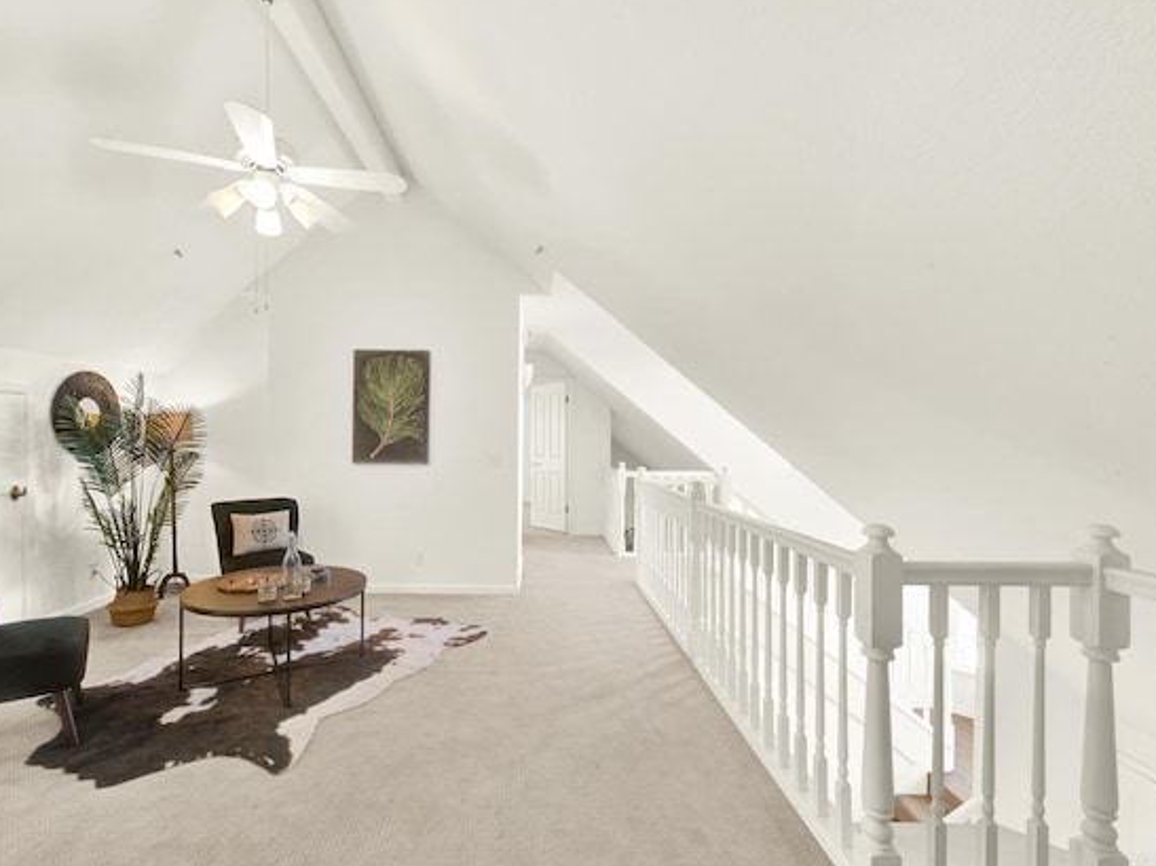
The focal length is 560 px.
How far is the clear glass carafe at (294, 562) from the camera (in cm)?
291.8
